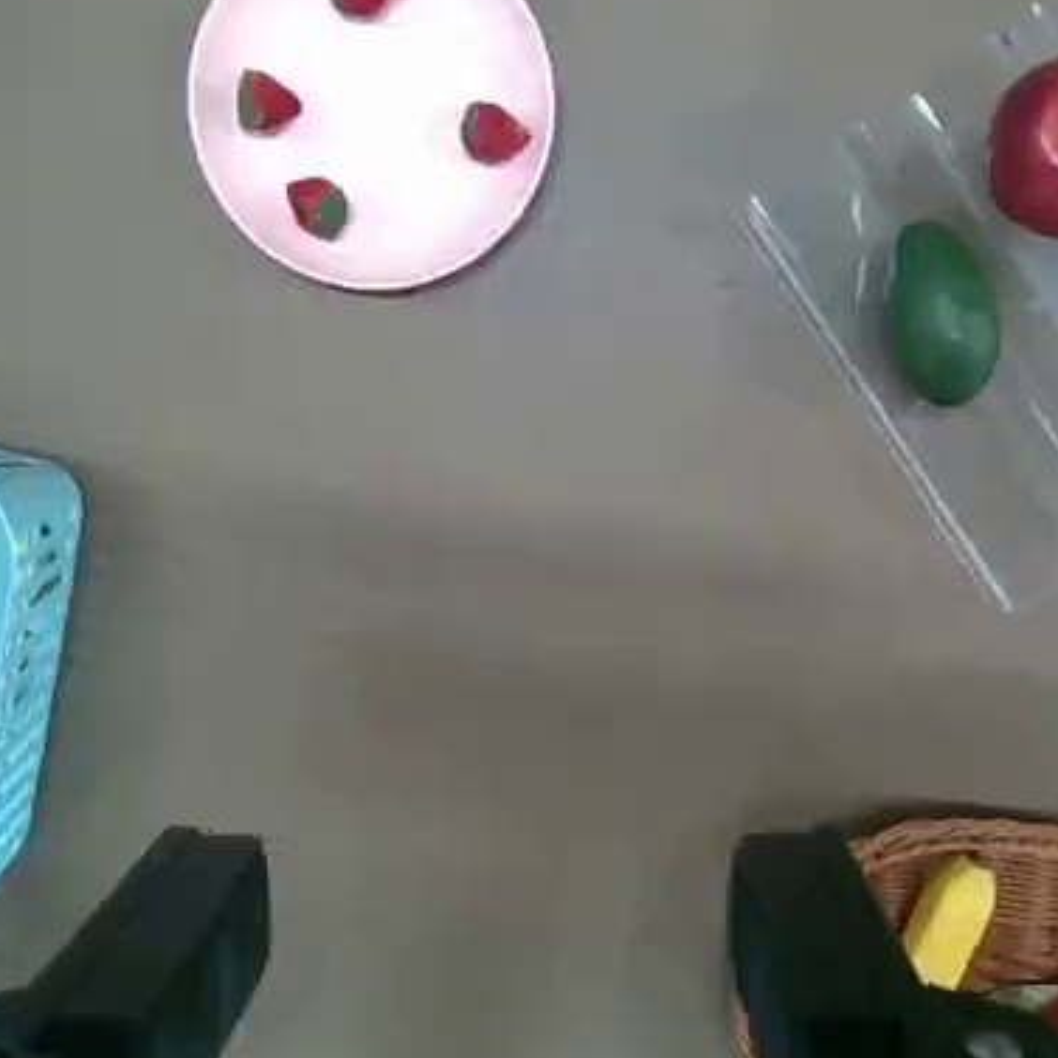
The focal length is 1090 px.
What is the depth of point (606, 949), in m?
0.703
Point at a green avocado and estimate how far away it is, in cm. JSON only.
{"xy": [941, 313], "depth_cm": 55.8}
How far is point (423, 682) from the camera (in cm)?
66.9
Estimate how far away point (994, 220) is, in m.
0.630
